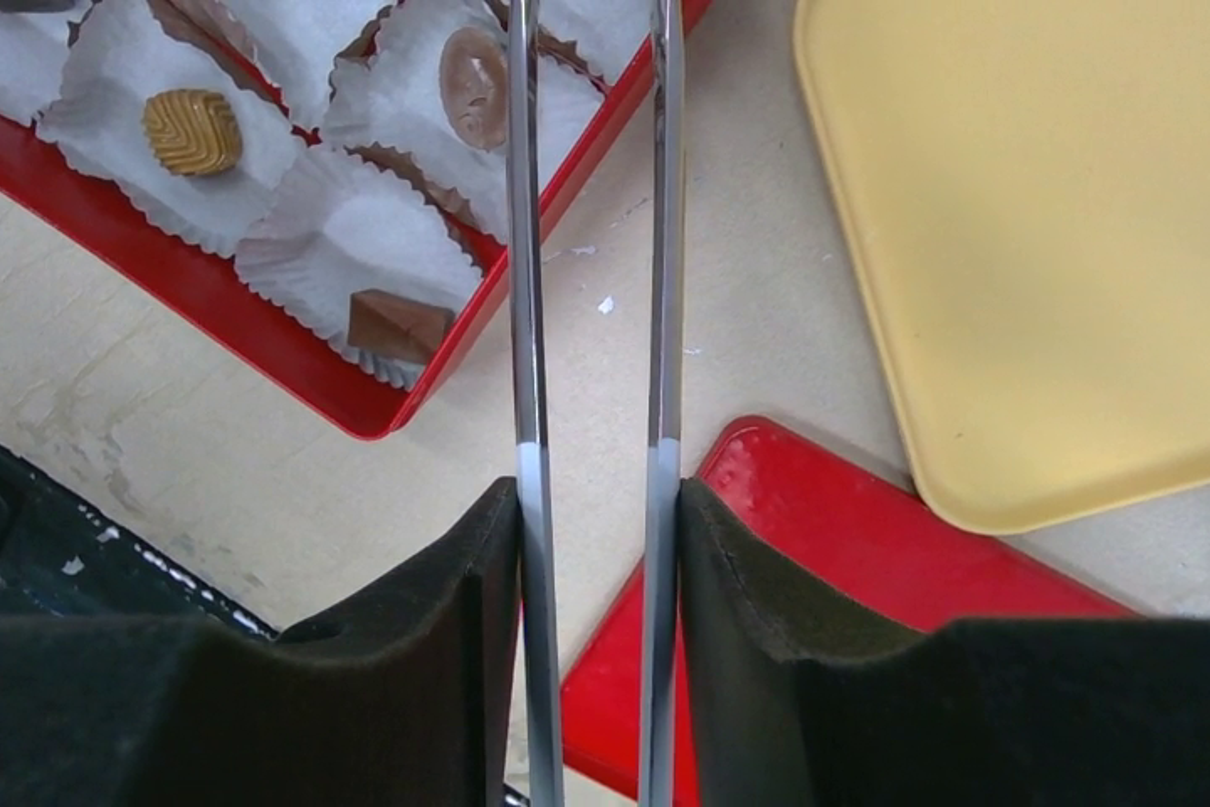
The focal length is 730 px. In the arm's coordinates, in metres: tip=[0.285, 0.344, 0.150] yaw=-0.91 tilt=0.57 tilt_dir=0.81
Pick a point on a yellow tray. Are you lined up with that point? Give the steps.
Yellow tray: at (1062, 138)
Going straight down, the gripper lands at: (639, 339)
Gap right in the image ≈ 0.138 m
Gap up in the image ≈ 0.071 m
Image right, in the arm's axes = (cos(yaw), sin(yaw)) = (cos(-0.91), sin(-0.91)) = (0.614, -0.790)
Image up, in the arm's axes = (-sin(yaw), cos(yaw)) = (0.790, 0.614)
Move = gap right · image right + gap up · image up = 0.138 · (0.614, -0.790) + 0.071 · (0.790, 0.614) = (0.141, -0.065) m
Target = tip + move = (0.285, 0.344) + (0.141, -0.065) = (0.426, 0.279) m
Length of the move = √(0.141² + (-0.065)²) = 0.155 m
Lined up (within 0.02 m)? 0.155 ≥ 0.02, so no
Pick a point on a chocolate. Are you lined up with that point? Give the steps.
Chocolate: at (399, 327)
Going straight down, the gripper lands at: (639, 339)
Gap right in the image ≈ -0.087 m
Gap up in the image ≈ 0.007 m
Image right, in the arm's axes = (cos(yaw), sin(yaw)) = (cos(-0.91), sin(-0.91)) = (0.614, -0.790)
Image up, in the arm's axes = (-sin(yaw), cos(yaw)) = (0.790, 0.614)
Move = gap right · image right + gap up · image up = -0.087 · (0.614, -0.790) + 0.007 · (0.790, 0.614) = (-0.048, 0.073) m
Target = tip + move = (0.285, 0.344) + (-0.048, 0.073) = (0.237, 0.417) m
Length of the move = √((-0.048)² + 0.073²) = 0.087 m
Lined up (within 0.02 m)? 0.087 ≥ 0.02, so no
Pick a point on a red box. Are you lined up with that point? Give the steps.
Red box: at (192, 278)
Going straight down, the gripper lands at: (639, 339)
Gap right in the image ≈ -0.149 m
Gap up in the image ≈ 0.026 m
Image right, in the arm's axes = (cos(yaw), sin(yaw)) = (cos(-0.91), sin(-0.91)) = (0.614, -0.790)
Image up, in the arm's axes = (-sin(yaw), cos(yaw)) = (0.790, 0.614)
Move = gap right · image right + gap up · image up = -0.149 · (0.614, -0.790) + 0.026 · (0.790, 0.614) = (-0.071, 0.134) m
Target = tip + move = (0.285, 0.344) + (-0.071, 0.134) = (0.214, 0.478) m
Length of the move = √((-0.071)² + 0.134²) = 0.152 m
Lined up (within 0.02 m)? 0.152 ≥ 0.02, so no
